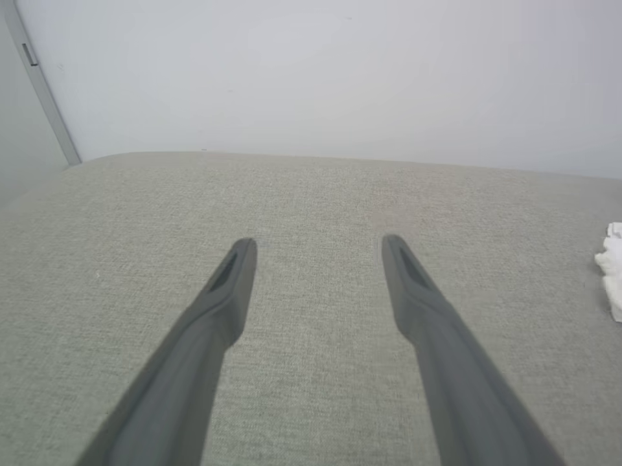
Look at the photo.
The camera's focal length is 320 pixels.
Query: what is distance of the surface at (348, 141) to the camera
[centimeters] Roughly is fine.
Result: 58 centimeters
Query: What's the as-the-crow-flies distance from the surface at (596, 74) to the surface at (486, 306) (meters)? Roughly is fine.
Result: 0.53 meters
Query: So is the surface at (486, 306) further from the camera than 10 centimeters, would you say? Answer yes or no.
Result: Yes
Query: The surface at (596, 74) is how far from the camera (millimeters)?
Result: 461 millimeters
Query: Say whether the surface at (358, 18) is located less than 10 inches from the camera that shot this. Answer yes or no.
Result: No
